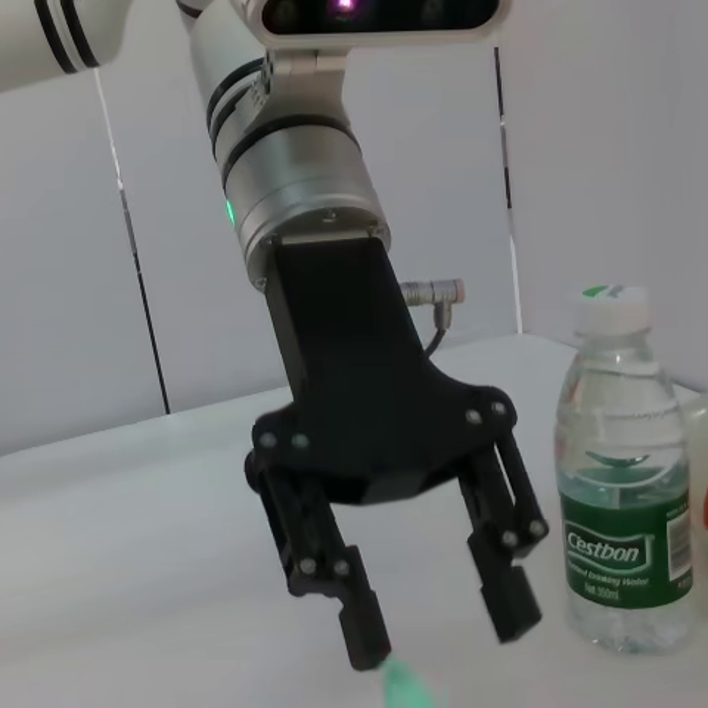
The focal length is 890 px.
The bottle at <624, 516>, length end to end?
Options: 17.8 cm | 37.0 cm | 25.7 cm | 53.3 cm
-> 17.8 cm
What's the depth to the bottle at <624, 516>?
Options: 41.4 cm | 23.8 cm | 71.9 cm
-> 41.4 cm
